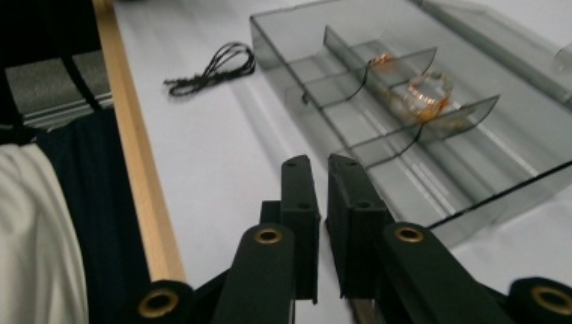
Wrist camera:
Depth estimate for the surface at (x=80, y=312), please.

8.9in, roughly.

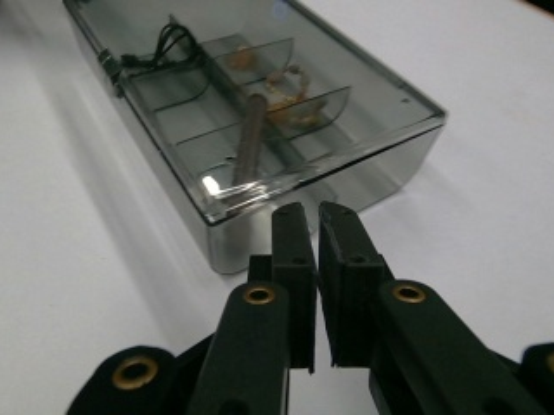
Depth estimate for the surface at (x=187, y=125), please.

8.7in, roughly.

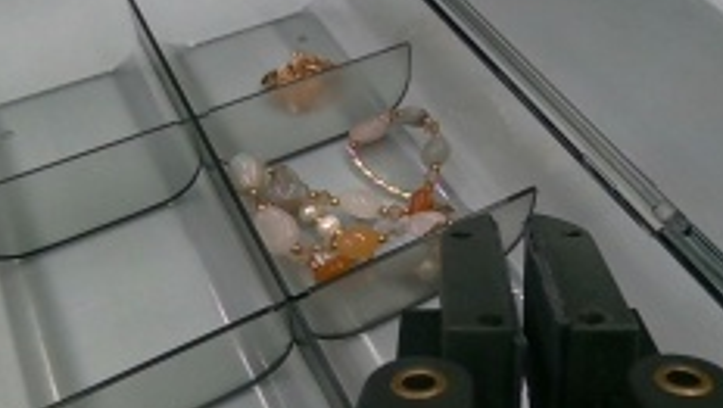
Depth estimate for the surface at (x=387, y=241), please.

6.4in, roughly.

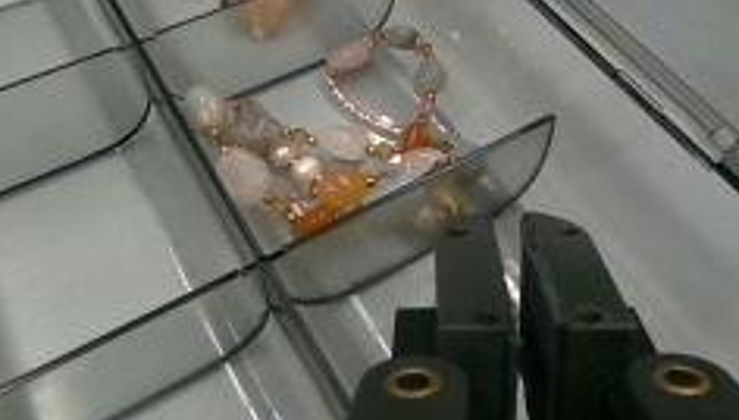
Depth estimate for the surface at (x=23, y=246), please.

5.7in, roughly.

